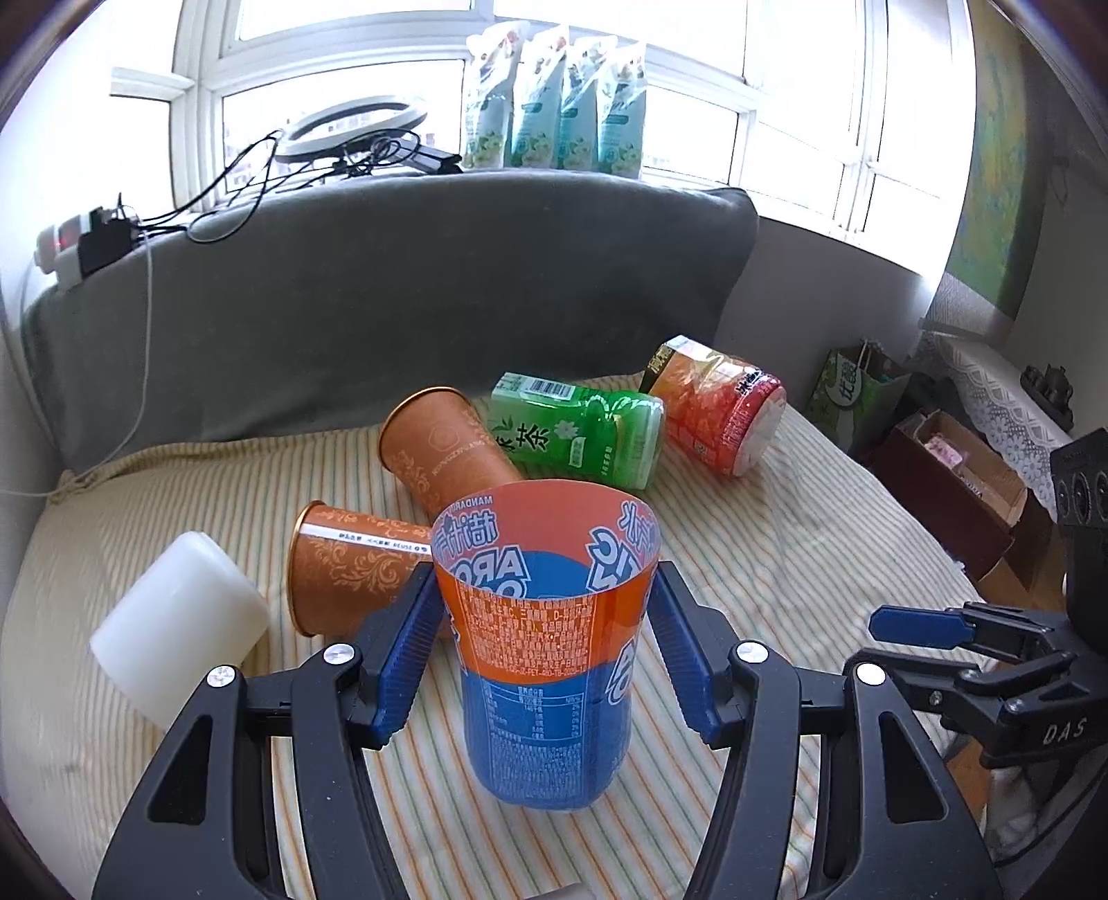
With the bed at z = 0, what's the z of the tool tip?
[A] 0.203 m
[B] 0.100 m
[B] 0.100 m
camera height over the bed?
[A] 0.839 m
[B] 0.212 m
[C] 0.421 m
[B] 0.212 m
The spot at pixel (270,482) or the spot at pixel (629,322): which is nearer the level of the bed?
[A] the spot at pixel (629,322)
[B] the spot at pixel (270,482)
[B] the spot at pixel (270,482)
